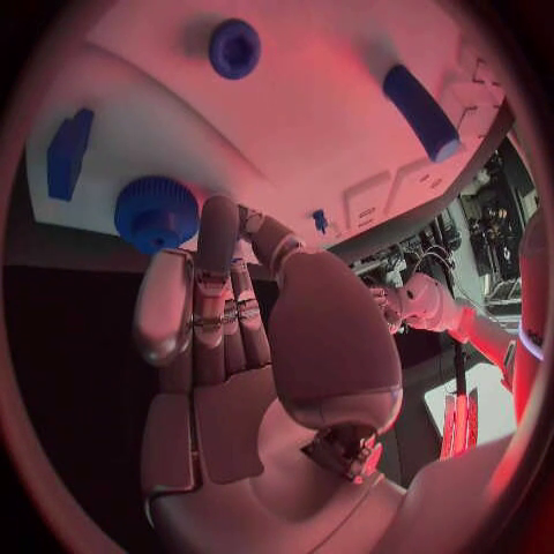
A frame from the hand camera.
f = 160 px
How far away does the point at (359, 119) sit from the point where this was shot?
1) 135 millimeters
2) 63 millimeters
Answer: 2
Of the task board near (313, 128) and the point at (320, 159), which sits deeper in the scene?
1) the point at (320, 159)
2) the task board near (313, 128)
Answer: 1
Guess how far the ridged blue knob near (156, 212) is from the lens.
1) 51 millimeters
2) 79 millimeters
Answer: 2
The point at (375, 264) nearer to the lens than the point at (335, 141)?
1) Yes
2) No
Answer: 2
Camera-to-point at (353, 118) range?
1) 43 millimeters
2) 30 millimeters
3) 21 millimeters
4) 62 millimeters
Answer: 4
